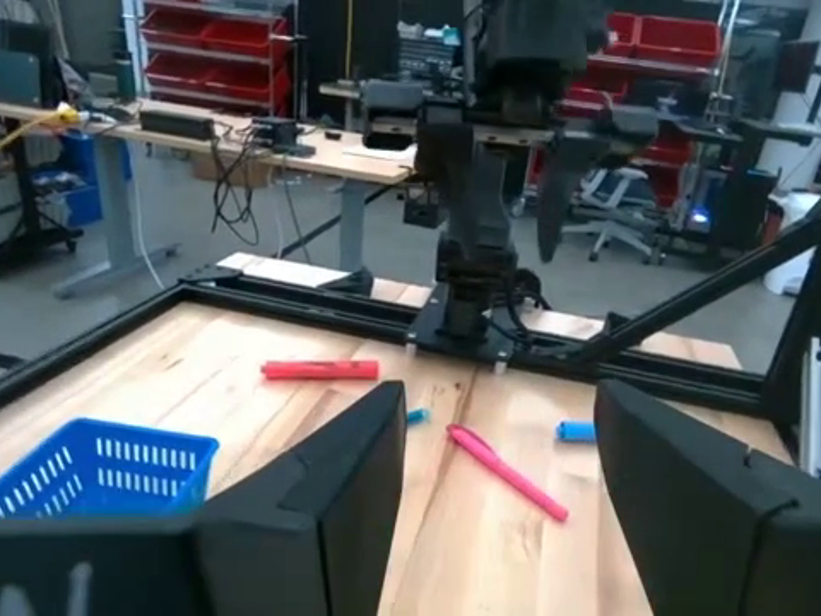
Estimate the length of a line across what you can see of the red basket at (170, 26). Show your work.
Physical size: about 46.9 cm
Edges: (143, 23), (202, 31)
Size in pixels = sqrt((202 - 143)^2 + (31 - 23)^2) = 60 px
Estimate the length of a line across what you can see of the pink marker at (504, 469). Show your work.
Physical size: about 13.7 cm
Edges: (450, 425), (565, 519)
Size in pixels = sqrt((565 - 450)^2 + (519 - 425)^2) = 149 px
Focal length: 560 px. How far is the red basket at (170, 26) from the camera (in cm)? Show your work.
Depth = focal length * physical size / size in pixels = 560 * 46.9 / 60 = 437.7 cm
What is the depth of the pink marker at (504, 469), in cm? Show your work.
Depth = focal length * physical size / size in pixels = 560 * 13.7 / 149 = 51.5 cm
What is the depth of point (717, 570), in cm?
6.6
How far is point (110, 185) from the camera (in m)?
2.575
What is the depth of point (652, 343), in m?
0.758
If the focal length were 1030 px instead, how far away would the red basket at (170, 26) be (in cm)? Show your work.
Depth = focal length * physical size / size in pixels = 1030 * 46.9 / 60 = 805.1 cm
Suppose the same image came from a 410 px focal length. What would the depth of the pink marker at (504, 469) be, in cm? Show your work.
Depth = focal length * physical size / size in pixels = 410 * 13.7 / 149 = 37.7 cm
